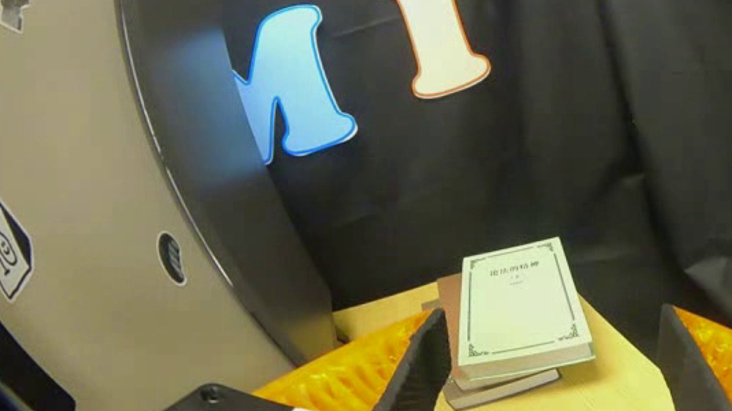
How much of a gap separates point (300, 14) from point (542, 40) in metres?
0.47

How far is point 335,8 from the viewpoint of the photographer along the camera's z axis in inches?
28.70

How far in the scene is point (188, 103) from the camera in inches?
15.75

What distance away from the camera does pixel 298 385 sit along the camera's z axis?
0.11 metres

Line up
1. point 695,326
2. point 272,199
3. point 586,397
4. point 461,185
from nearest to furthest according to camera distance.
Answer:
1. point 695,326
2. point 586,397
3. point 272,199
4. point 461,185

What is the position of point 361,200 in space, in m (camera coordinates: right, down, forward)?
(-0.009, -0.010, 0.846)

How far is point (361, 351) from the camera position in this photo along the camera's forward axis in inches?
5.18

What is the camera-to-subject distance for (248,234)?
0.48 meters

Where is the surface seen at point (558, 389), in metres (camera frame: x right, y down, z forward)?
(0.236, 0.307, 0.530)

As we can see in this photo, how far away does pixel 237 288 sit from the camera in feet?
1.34

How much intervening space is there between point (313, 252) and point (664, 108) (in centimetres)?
75.0

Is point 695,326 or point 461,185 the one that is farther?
point 461,185

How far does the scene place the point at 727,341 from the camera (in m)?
0.09

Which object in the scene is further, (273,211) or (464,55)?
(464,55)

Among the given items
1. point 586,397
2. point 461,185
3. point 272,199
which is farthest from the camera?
point 461,185

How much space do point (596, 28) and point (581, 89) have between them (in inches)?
5.75

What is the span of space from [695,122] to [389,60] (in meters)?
0.58

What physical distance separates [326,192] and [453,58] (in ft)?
1.22

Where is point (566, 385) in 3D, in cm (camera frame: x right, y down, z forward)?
(24.8, 30.1, 52.9)

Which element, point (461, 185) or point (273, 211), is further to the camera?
point (461, 185)

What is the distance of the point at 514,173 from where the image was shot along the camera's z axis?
85.1cm

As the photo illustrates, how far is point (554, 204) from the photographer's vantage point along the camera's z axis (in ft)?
2.79

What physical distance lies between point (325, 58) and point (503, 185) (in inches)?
17.78
